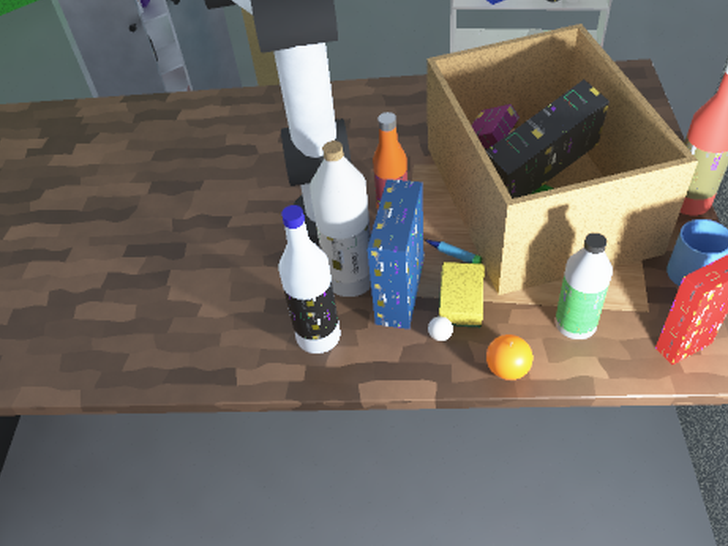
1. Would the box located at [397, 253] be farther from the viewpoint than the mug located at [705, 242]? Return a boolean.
False
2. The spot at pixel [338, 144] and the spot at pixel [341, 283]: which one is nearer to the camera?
The spot at pixel [338, 144].
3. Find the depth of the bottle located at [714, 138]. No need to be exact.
4ft.
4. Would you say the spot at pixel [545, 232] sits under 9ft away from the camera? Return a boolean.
True
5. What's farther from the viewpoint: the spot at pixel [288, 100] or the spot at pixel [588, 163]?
The spot at pixel [588, 163].
